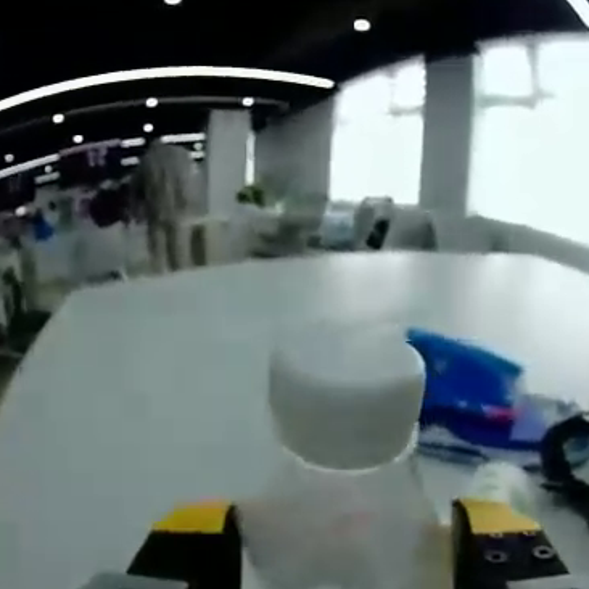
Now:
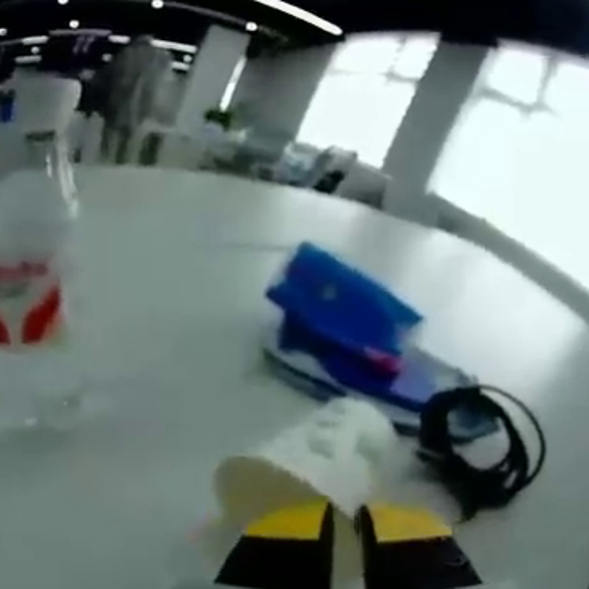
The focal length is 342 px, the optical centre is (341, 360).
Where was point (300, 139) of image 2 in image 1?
[334, 197]
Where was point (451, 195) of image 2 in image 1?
[490, 212]
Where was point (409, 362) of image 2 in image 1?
[520, 408]
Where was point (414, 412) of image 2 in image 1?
[535, 451]
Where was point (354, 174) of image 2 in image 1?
[397, 218]
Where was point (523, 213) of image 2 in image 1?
[563, 208]
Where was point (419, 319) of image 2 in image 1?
[521, 370]
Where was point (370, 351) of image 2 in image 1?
[488, 409]
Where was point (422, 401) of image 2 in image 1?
[538, 440]
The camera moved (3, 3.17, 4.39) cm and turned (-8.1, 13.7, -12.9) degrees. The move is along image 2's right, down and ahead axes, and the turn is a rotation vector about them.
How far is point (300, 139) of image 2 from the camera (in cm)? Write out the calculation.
Same point in image 1: (334, 197)
Lens distortion: too large to triangulate
Estimated depth ≈ 399.3 cm
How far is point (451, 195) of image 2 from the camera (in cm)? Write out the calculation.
Same point in image 1: (490, 212)
Lens distortion: too large to triangulate
Estimated depth ≈ 259.8 cm
